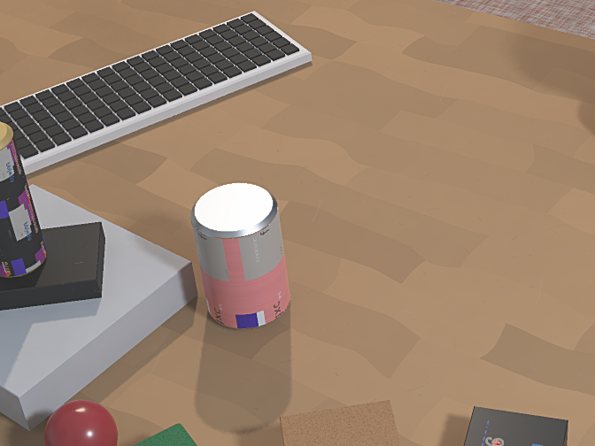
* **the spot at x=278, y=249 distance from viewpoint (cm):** 107
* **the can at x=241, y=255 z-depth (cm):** 104
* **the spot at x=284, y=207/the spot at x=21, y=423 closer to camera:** spot at x=21, y=423
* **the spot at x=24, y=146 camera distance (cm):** 133
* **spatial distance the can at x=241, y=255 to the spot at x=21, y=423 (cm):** 23
